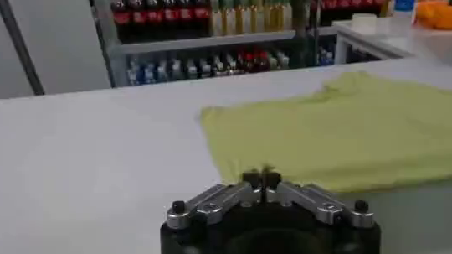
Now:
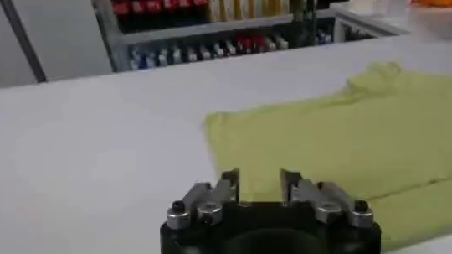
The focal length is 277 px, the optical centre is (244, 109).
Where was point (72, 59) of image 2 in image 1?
[69, 66]
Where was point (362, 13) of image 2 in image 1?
[365, 33]
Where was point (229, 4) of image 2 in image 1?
[231, 18]
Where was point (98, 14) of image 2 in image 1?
[97, 24]
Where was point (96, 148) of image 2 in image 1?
[87, 172]
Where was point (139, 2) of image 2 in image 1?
[140, 13]
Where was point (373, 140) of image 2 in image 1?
[384, 174]
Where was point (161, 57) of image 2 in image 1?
[159, 69]
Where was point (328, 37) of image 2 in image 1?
[329, 54]
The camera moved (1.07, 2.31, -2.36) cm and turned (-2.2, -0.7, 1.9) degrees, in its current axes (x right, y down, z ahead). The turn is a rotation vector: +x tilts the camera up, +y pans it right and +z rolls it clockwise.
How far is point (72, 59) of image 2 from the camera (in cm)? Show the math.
In image 1: (69, 66)
Lens distortion: small
With the camera's turn undone = (69, 66) rotated by (2.2, 0.7, -1.9) degrees = (71, 61)
Parallax in y = 61 − 59 = 2 px, too small to triangulate
Depth by eye ≈ 185.4 cm
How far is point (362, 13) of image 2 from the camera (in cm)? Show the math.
In image 1: (365, 33)
Lens distortion: small
With the camera's turn undone = (365, 33) rotated by (2.2, 0.7, -1.9) degrees = (368, 17)
Parallax in x = 368 − 362 = 6 px, too small to triangulate
Depth by eye ≈ 111.5 cm
